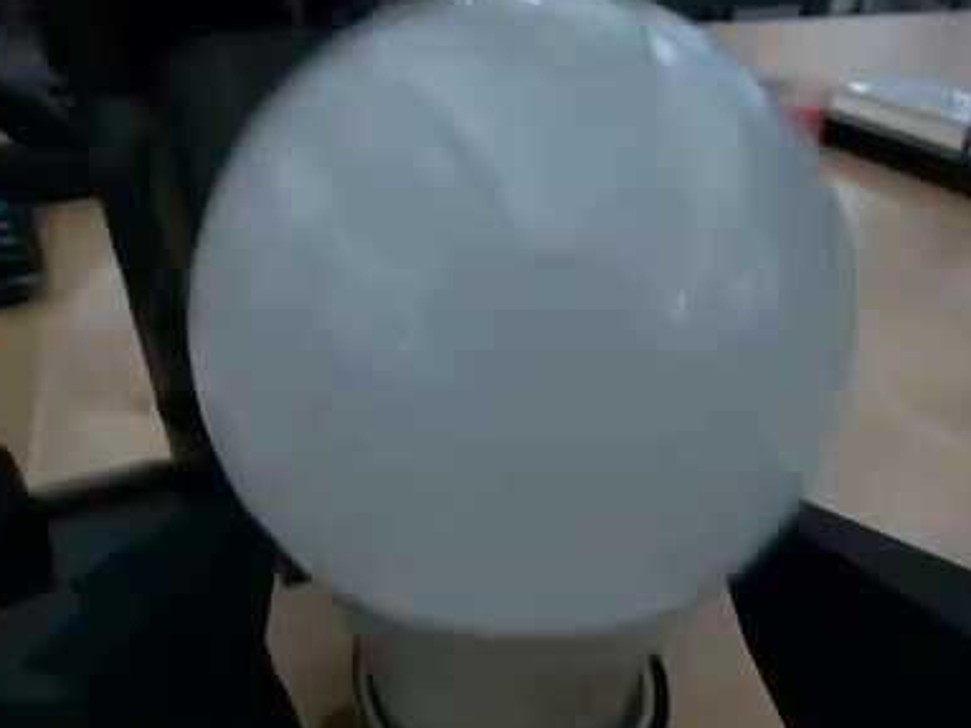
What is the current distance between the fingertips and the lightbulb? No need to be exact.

5 centimetres

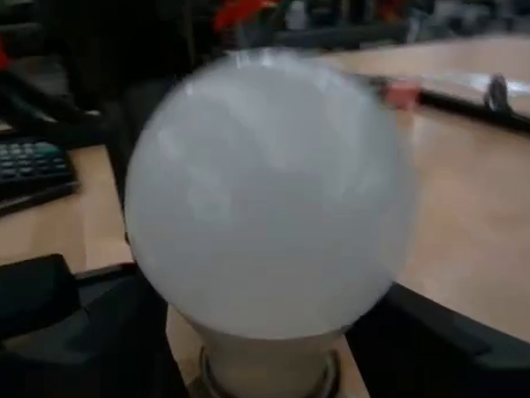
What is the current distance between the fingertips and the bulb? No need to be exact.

5 centimetres

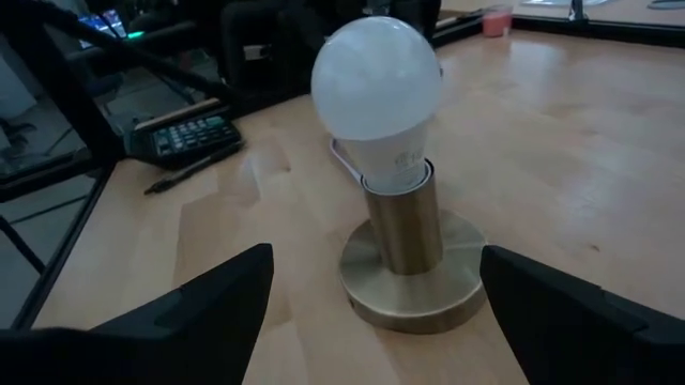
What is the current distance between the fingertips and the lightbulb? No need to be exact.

7 centimetres

